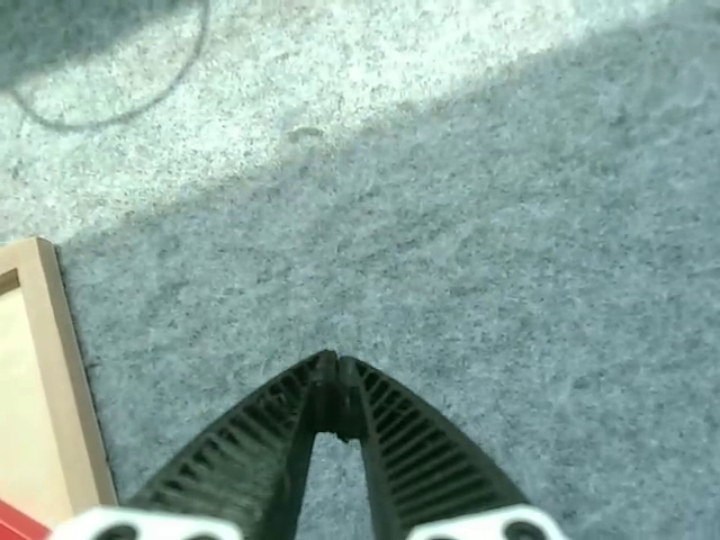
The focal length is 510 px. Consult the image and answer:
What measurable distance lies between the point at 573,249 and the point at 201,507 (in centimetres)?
13.2

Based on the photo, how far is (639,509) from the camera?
14.4cm

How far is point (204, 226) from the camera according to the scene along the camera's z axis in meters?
0.18

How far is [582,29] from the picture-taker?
0.18m

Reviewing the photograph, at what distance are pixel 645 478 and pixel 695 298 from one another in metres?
0.06

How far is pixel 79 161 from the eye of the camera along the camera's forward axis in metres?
0.20

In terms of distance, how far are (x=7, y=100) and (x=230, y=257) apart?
0.12 metres

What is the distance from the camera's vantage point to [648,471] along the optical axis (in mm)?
146

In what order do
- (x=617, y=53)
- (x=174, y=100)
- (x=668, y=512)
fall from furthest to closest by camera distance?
(x=174, y=100) → (x=617, y=53) → (x=668, y=512)

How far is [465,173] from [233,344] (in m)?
0.10

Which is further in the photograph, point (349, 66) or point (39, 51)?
point (39, 51)

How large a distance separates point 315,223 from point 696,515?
0.14m

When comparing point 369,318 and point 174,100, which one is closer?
point 369,318

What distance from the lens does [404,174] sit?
0.580ft

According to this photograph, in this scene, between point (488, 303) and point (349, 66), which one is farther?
point (349, 66)

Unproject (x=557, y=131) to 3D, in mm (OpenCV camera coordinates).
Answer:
(63, -47, 172)

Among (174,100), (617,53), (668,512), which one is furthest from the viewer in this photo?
(174,100)

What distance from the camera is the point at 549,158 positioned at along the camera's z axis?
0.17 m

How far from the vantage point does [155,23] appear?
0.21 metres

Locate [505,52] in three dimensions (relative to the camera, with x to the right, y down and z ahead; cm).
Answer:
(4.7, -7.8, 18.2)

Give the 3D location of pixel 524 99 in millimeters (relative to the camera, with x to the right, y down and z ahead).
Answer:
(53, -59, 177)

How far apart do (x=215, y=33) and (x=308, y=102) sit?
5.2cm

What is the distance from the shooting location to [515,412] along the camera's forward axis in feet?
0.51
